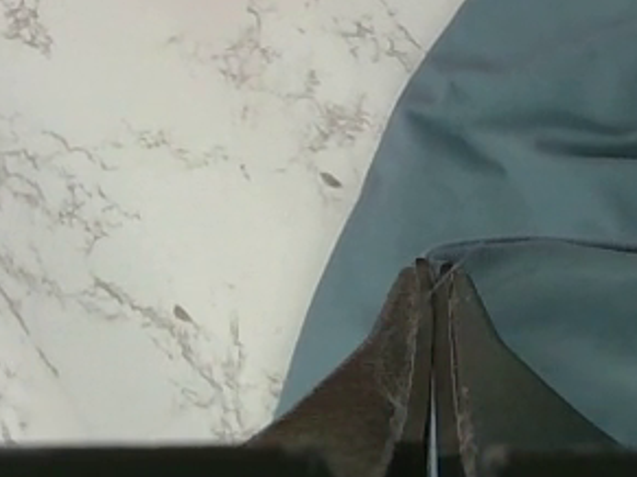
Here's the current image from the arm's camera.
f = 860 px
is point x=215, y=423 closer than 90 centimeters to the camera Yep.
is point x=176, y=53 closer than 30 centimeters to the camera Nope.
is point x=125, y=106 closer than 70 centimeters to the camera Yep.
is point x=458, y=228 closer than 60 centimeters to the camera Yep.
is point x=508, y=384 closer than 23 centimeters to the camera Yep.
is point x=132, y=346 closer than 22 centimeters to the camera Nope.
